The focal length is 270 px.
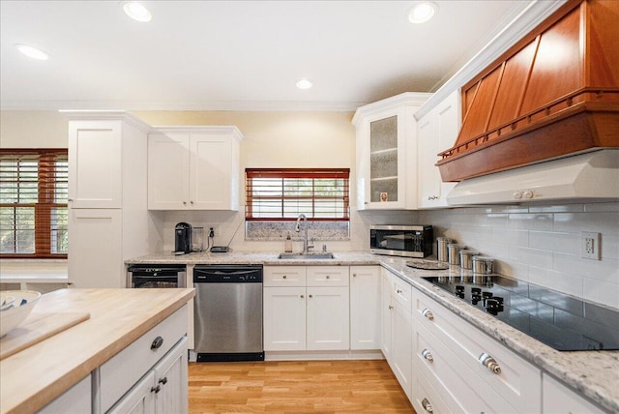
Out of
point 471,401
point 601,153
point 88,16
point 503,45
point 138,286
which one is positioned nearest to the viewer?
point 601,153

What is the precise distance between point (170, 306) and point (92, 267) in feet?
6.17

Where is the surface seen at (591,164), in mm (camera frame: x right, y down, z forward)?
(996, -149, 955)

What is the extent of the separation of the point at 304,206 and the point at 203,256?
4.08 ft

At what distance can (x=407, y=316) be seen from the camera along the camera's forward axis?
188cm

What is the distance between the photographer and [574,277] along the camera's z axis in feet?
4.44

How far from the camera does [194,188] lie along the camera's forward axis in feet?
9.56

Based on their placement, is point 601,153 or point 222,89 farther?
point 222,89

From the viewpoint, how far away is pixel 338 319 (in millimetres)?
2539

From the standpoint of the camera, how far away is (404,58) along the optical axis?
7.54 ft

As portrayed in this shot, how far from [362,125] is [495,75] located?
4.86 ft

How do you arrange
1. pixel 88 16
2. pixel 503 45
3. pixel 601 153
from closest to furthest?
1. pixel 601 153
2. pixel 503 45
3. pixel 88 16

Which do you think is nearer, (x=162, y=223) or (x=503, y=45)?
(x=503, y=45)

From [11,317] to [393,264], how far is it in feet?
7.22

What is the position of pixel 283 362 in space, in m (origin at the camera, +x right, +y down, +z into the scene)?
(-0.24, 1.46, 2.54)

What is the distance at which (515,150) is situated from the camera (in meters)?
1.18

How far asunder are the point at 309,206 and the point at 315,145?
74 centimetres

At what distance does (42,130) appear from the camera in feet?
10.6

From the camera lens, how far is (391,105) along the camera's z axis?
262 centimetres

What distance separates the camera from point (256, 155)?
10.7 ft

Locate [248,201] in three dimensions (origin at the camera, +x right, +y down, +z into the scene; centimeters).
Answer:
(-74, -6, 324)

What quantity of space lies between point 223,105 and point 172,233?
163cm

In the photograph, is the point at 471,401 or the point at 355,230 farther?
the point at 355,230
